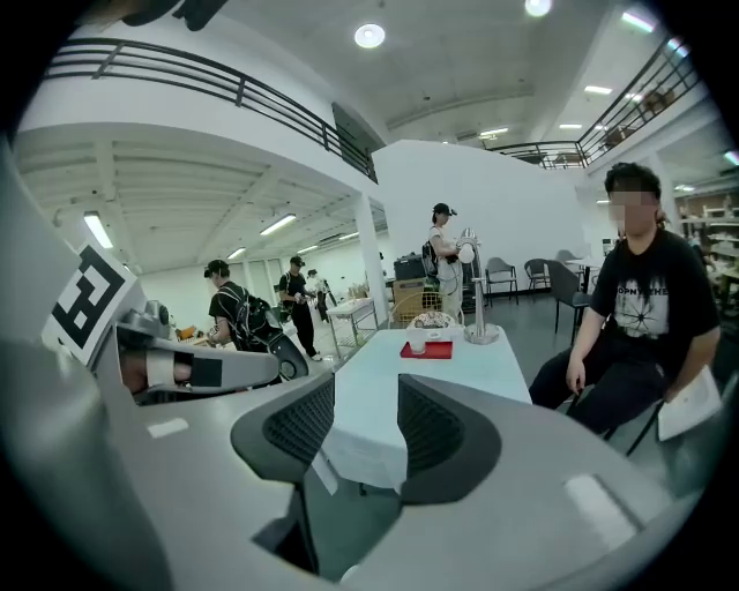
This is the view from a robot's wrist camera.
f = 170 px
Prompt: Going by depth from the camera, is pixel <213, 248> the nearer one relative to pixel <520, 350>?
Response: No

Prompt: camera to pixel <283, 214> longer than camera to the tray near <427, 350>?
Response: Yes

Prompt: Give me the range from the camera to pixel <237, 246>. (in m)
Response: 4.3

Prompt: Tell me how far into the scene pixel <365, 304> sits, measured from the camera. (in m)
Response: 2.6

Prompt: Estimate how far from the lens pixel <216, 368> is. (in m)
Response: 0.1

